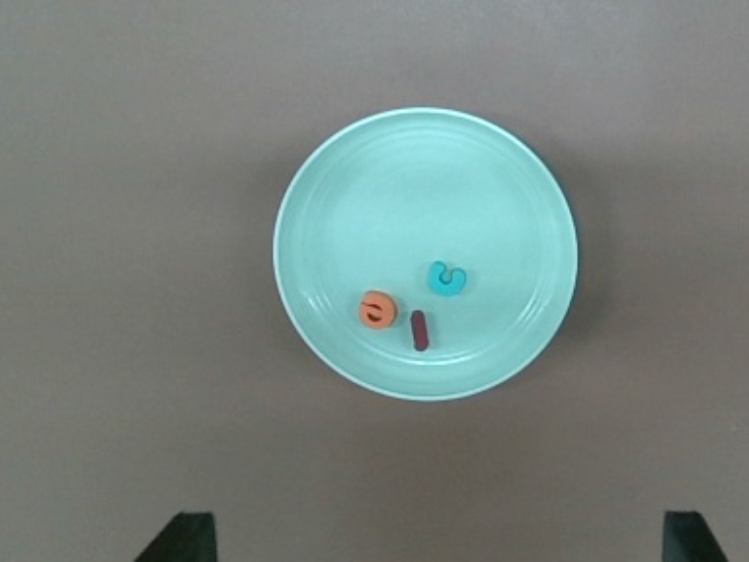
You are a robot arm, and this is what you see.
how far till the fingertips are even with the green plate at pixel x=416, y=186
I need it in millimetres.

342 millimetres.

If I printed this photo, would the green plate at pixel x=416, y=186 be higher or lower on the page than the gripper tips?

Higher.

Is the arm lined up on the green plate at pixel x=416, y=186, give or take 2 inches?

Nope.

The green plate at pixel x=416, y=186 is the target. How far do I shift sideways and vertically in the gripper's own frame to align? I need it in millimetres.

Left 39 millimetres, up 70 millimetres.

